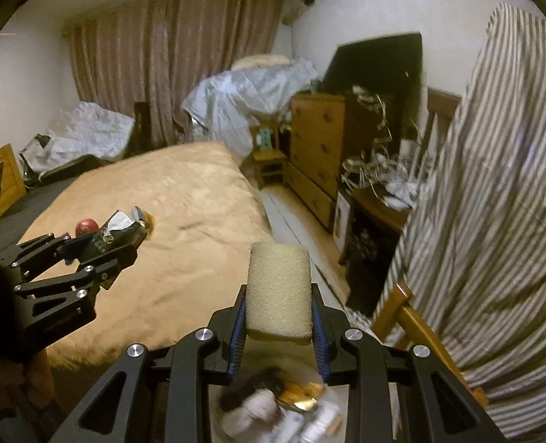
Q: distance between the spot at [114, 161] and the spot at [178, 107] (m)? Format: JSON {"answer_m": 0.968}
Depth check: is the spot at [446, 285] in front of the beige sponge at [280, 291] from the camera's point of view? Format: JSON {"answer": false}
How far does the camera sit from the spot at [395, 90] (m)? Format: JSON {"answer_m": 0.925}
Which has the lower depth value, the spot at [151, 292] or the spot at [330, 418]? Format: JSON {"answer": "spot at [330, 418]"}
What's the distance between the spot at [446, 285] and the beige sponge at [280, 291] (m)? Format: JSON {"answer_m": 0.608}
